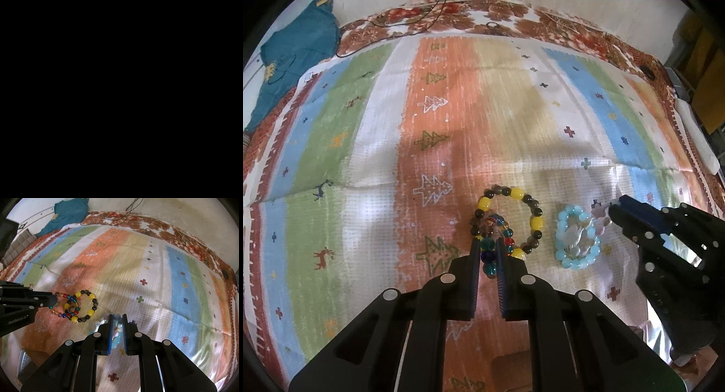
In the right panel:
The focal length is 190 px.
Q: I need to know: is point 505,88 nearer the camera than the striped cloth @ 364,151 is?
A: Nope
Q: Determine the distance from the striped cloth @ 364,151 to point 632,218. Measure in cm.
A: 28.6 cm
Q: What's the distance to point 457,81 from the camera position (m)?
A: 0.249 m
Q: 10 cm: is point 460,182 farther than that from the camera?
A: Yep
